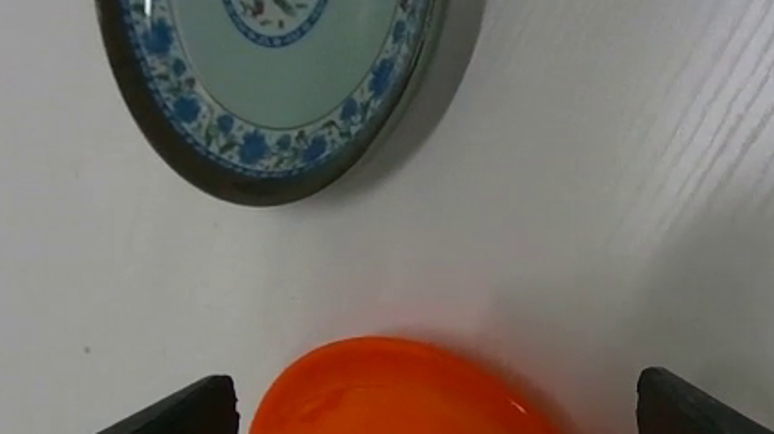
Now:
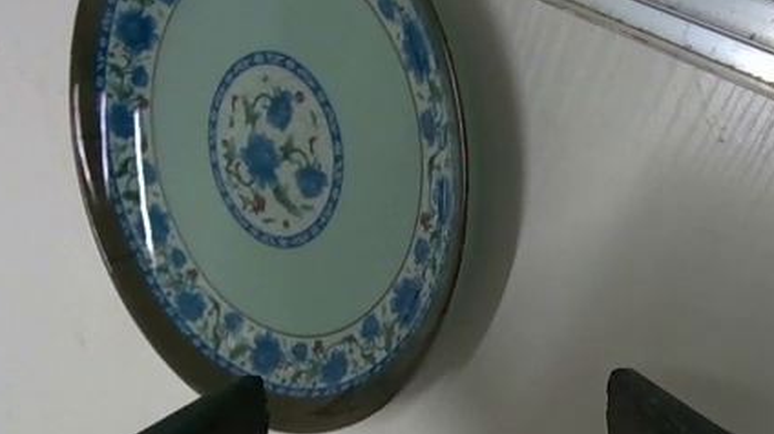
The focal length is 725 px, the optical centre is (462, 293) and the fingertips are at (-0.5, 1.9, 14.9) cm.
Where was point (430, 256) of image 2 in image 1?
[406, 32]
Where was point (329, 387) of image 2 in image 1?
[308, 165]
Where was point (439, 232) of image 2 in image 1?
[415, 9]
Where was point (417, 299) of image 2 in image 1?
[390, 74]
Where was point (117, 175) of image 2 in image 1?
out of view
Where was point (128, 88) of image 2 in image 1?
out of view
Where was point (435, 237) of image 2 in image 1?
[411, 15]
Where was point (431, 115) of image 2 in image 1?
out of view
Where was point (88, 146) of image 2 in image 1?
out of view
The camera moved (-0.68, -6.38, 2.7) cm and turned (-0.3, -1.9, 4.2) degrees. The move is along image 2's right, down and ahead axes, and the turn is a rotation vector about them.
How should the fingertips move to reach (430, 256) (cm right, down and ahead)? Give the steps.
In image 1: (406, 32)
Lens distortion: small
Corrected for the turn = (406, 32) rotated by (0.3, 1.9, -4.2) degrees = (411, 32)
Disparity in y = 32 - 256 = -224 px
Pixels from centre = 32 - 293 = -261 px
Depth = (focal length * move down - pixels from centre * move ahead) / disparity = (725 * (-6.38) - (-261) * 2.7) / (-224) = (-4625.5 - (-704.7)) / (-224) = -3920.8 / (-224) = 17.5 cm
Right of the camera = (x - centre x) * depth / focal length = (430 - 462) * 17.5 / 725 = -0.8 cm
Down from the camera = (y - centre y) * depth / focal length = (256 - 293) * 17.5 / 725 = -0.9 cm
From the fingertips = (right, down, depth) - fingertips = (-0.8, -0.9, 17.5) - (-0.5, 1.9, 14.9) = (-0.3, -2.8, 2.6) cm
Would closing now pinch that exact spot? no
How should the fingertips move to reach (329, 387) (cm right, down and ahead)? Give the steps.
In image 1: (308, 165)
Lens distortion: small
Corrected for the turn = (308, 165) rotated by (0.3, 1.9, -4.2) degrees = (324, 173)
Disparity in y = 173 - 387 = -214 px
Pixels from centre = 173 - 293 = -120 px
Depth = (focal length * move down - pixels from centre * move ahead) / disparity = (725 * (-6.38) - (-120) * 2.7) / (-214) = (-4625.5 - (-324)) / (-214) = -4301.5 / (-214) = 20.1 cm
Right of the camera = (x - centre x) * depth / focal length = (329 - 462) * 20.1 / 725 = -3.7 cm
Down from the camera = (y - centre y) * depth / focal length = (387 - 293) * 20.1 / 725 = 2.6 cm
From the fingertips = (right, down, depth) - fingertips = (-3.7, 2.6, 20.1) - (-0.5, 1.9, 14.9) = (-3.2, 0.7, 5.2) cm
Would closing now pinch that exact spot? no
